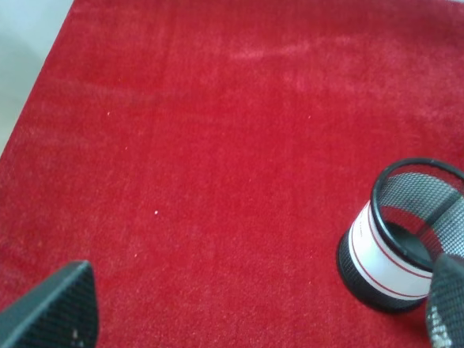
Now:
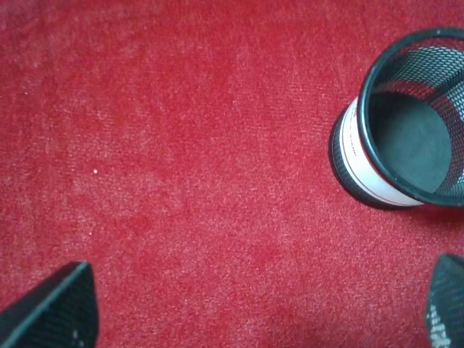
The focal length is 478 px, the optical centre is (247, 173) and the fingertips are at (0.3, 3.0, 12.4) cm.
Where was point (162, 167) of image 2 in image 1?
[206, 224]
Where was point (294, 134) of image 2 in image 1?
[312, 232]
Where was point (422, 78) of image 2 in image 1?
[416, 209]
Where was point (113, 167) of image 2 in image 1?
[170, 214]
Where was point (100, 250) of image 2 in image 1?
[138, 271]
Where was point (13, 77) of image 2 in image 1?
[120, 136]
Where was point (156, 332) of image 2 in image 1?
out of view
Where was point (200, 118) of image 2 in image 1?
[245, 200]
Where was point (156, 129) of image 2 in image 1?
[210, 198]
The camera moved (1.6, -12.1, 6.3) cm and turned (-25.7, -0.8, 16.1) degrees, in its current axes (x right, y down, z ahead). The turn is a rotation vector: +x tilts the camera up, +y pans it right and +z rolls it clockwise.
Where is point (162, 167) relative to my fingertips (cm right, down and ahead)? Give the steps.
Match in image 1: (206, 224)
Lens distortion: small
With the camera's turn undone = (206, 224) rotated by (25.7, 0.8, -16.1) degrees = (196, 15)
Parallax in y = 15 - 167 = -152 px
Pixels from centre = 15 - 173 = -158 px
Depth = (focal length * move down - pixels from centre * move ahead) / parallax = (478 * (-12.1) - (-158) * 6.3) / (-152) = (-5783.8 - (-995.4)) / (-152) = -4788.4 / (-152) = 31.5 cm
Right of the camera = (x - centre x) * depth / focal length = (162 - 247) * 31.5 / 478 = -5.6 cm
Down from the camera = (y - centre y) * depth / focal length = (167 - 173) * 31.5 / 478 = -0.4 cm
Offset = (right, down, depth) - fingertips = (-5.6, -0.4, 31.5) - (0.3, 3.0, 12.4) = (-5.9, -3.4, 19.1) cm
Between the fingers? no
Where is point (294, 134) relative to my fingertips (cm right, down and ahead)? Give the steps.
Match in image 1: (312, 232)
Lens distortion: small
With the camera's turn undone = (312, 232) rotated by (25.7, 0.8, -16.1) degrees = (306, -9)
Parallax in y = -9 - 134 = -143 px
Pixels from centre = -9 - 173 = -182 px
Depth = (focal length * move down - pixels from centre * move ahead) / parallax = (478 * (-12.1) - (-182) * 6.3) / (-143) = (-5783.8 - (-1146.6)) / (-143) = -4637.2 / (-143) = 32.4 cm
Right of the camera = (x - centre x) * depth / focal length = (294 - 247) * 32.4 / 478 = 3.2 cm
Down from the camera = (y - centre y) * depth / focal length = (134 - 173) * 32.4 / 478 = -2.6 cm
Offset = (right, down, depth) - fingertips = (3.2, -2.6, 32.4) - (0.3, 3.0, 12.4) = (2.9, -5.6, 20.0) cm
Between the fingers? no
